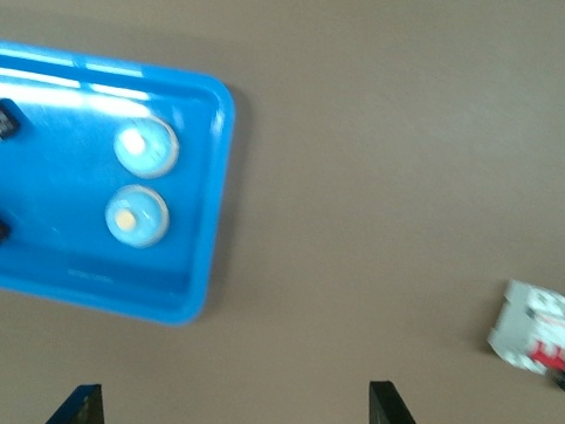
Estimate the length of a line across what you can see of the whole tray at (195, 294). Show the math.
Real span ≈ 26.0 cm
Opposite edges: (50, 297), (89, 55)
Span in the image = √((89 - 50)² + (297 - 55)²) = 245 px
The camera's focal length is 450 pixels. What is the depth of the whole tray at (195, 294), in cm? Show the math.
Depth = focal length × real span / span in the image = 450 × 26.0 / 245 = 47.8 cm
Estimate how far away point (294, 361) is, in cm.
50.7
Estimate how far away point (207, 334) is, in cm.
51.3
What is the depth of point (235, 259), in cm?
49.8
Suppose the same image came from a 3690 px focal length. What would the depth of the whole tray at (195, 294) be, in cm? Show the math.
Depth = focal length × real span / span in the image = 3690 × 26.0 / 245 = 391.6 cm
